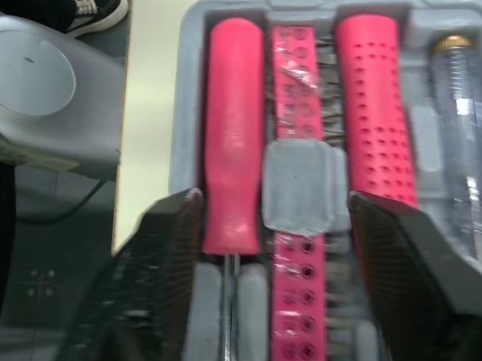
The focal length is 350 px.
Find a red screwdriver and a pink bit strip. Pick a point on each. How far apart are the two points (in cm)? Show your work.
Red screwdriver: at (233, 135), depth ≈ 12.2 cm
Pink bit strip: at (295, 135), depth ≈ 12.2 cm
Offset in the image plane ≈ 2.1 cm
Depth offset = 12.2 − 12.2 = 0.0 cm
Total distance = √(offset in the image plane² + depth offset²) = √(2.1² + 0.0²) = 2.1 cm
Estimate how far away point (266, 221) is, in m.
0.114
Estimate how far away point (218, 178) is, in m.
0.117
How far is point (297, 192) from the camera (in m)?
0.116
